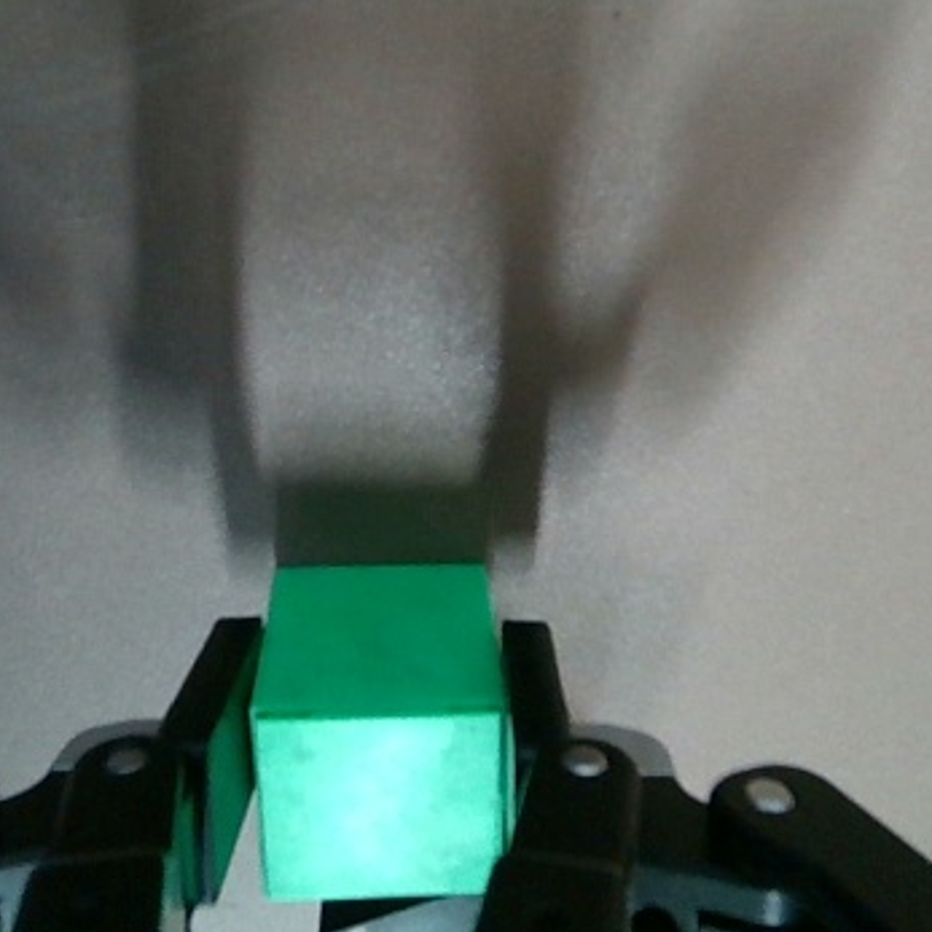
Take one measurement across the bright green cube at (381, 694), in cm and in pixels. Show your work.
Real size ≈ 4.5 cm
Endpoints: (379, 569), (385, 896)
Apparent size = sqrt((385 - 379)^2 + (896 - 569)^2) = 327 px
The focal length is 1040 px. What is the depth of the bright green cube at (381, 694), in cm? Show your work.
Depth = focal length * real size / apparent size = 1040 * 4.5 / 327 = 14.3 cm
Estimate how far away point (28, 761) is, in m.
0.19
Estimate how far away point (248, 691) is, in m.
0.15
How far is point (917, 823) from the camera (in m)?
0.19
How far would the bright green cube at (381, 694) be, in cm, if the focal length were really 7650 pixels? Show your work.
Depth = focal length * real size / apparent size = 7650 * 4.5 / 327 = 105.3 cm
